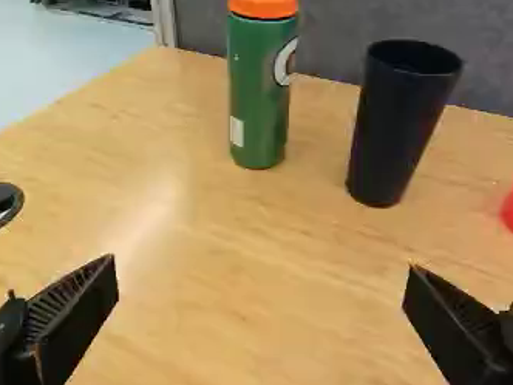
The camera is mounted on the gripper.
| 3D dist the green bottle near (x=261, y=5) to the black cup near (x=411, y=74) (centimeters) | 15.5 |
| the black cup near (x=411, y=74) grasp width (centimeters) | 7.7 |
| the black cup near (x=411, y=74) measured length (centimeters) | 17.9 |
